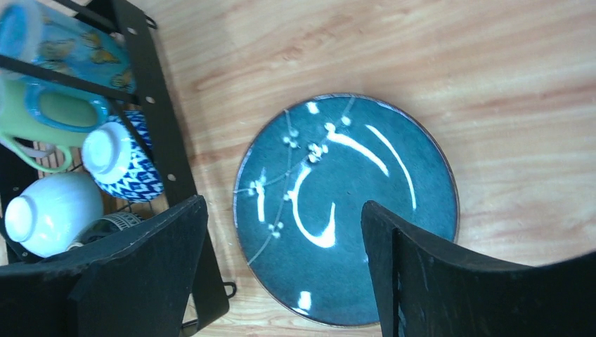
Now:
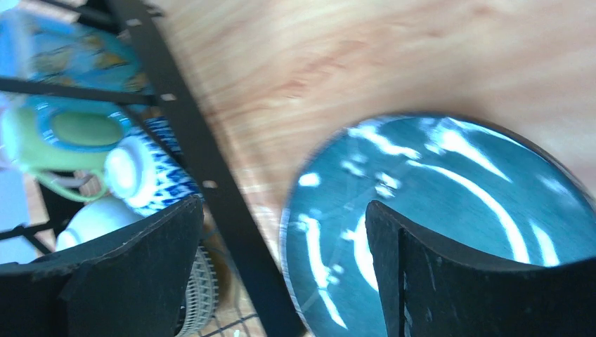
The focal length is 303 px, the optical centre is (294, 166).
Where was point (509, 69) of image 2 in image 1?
[454, 35]
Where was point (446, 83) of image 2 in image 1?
[412, 45]
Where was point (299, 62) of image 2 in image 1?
[298, 32]
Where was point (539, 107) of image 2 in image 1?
[474, 60]
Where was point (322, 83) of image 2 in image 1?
[316, 47]
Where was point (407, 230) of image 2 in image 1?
on the gripper
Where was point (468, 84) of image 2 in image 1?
[427, 46]
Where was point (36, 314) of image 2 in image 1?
on the gripper
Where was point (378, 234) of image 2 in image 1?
on the gripper
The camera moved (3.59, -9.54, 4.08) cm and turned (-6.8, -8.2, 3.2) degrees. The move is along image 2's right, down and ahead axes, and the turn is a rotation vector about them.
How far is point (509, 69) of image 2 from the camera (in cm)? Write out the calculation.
Match in image 1: (454, 35)
Lens distortion: small
Without the rotation = (454, 35) rotated by (6.8, 8.2, -3.2) degrees = (518, -38)
Disparity in y = -38 - 69 = -107 px
Pixels from centre = -38 - 166 = -204 px
Depth = (focal length · move down - pixels from centre · move ahead) / disparity = (303 · (-9.54) - (-204) · 4.08) / (-107) = (-2890.62 - (-832.32)) / (-107) = -2058.3 / (-107) = 19.2 cm
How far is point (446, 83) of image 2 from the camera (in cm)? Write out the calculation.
Match in image 1: (412, 45)
Lens distortion: small
Without the rotation = (412, 45) rotated by (6.8, 8.2, -3.2) degrees = (465, -18)
Disparity in y = -18 - 83 = -101 px
Pixels from centre = -18 - 166 = -184 px
Depth = (focal length · move down - pixels from centre · move ahead) / disparity = (303 · (-9.54) - (-184) · 4.08) / (-101) = (-2890.62 - (-750.72)) / (-101) = -2139.9 / (-101) = 21.2 cm
